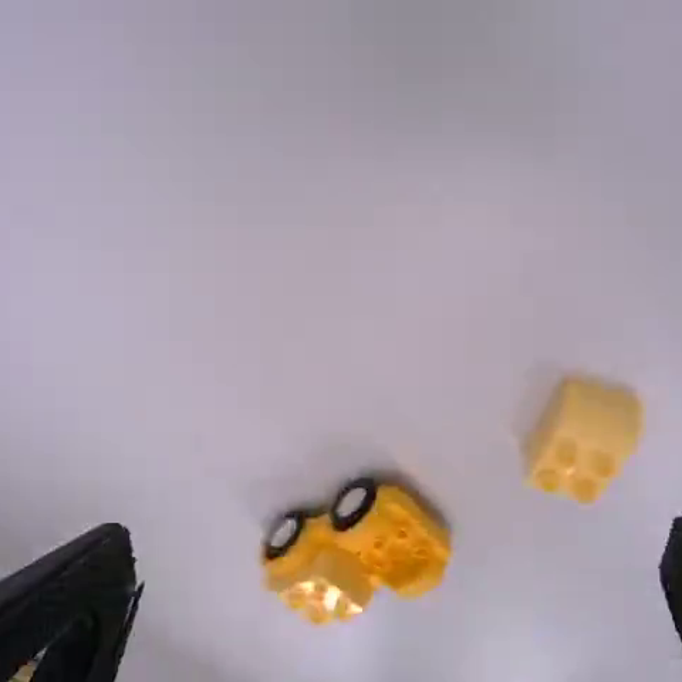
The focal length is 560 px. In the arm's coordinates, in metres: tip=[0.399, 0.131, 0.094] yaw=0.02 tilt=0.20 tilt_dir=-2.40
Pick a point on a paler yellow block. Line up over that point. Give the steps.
Paler yellow block: at (587, 432)
Where the gripper would land: (454, 245)
Gap right in the picture ~ 0.057 m
Gap up in the picture ~ -0.070 m
Picture right, in the arm's axes = (cos(yaw), sin(yaw)) = (cos(0.02), sin(0.02)) = (1.000, 0.020)
Picture up, in the arm's axes = (-sin(yaw), cos(yaw)) = (-0.020, 1.000)
Move = gap right * picture right + gap up * picture up = 0.057 * (1.000, 0.020) + (-0.070) * (-0.020, 1.000) = (0.058, -0.069) m
New position = tip + move = (0.399, 0.131) + (0.058, -0.069) = (0.457, 0.062) m
Distance to move = sqrt(0.058**2 + (-0.069)**2) = 0.090 m
Already lined up (within 0.02 m)? 0.090 >= 0.02, so no
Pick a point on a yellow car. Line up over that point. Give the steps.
Yellow car: at (328, 560)
Where the gripper would land: (454, 245)
Gap right in the picture ~ -0.054 m
Gap up in the picture ~ -0.156 m
Picture right, in the arm's axes = (cos(yaw), sin(yaw)) = (cos(0.02), sin(0.02)) = (1.000, 0.020)
Picture up, in the arm's axes = (-sin(yaw), cos(yaw)) = (-0.020, 1.000)
Move = gap right * picture right + gap up * picture up = -0.054 * (1.000, 0.020) + (-0.156) * (-0.020, 1.000) = (-0.051, -0.157) m
New position = tip + move = (0.399, 0.131) + (-0.051, -0.157) = (0.348, -0.026) m
Distance to move = sqrt((-0.051)**2 + (-0.157)**2) = 0.165 m
Already lined up (within 0.02 m)? 0.165 >= 0.02, so no
